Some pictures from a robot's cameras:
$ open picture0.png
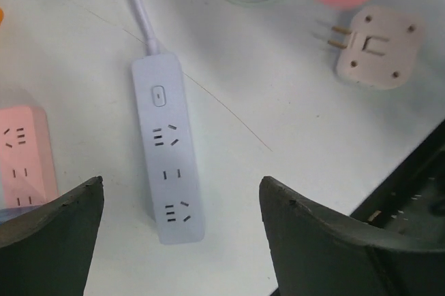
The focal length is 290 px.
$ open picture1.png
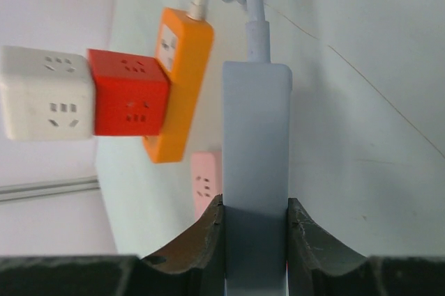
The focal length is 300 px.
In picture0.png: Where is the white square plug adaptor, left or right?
Right
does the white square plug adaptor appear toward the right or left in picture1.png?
Left
